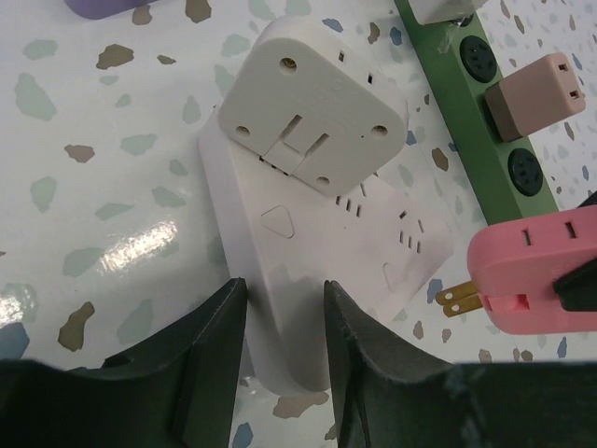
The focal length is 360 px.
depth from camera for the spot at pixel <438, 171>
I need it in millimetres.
roughly 265 mm
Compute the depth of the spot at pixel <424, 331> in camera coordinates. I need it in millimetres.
roughly 230 mm
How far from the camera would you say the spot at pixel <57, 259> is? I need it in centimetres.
roughly 14.8 cm
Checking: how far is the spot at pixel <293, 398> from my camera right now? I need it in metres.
roughly 0.183 m
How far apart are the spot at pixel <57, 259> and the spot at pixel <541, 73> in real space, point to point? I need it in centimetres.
roughly 27.8 cm
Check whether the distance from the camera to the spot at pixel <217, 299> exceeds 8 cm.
yes
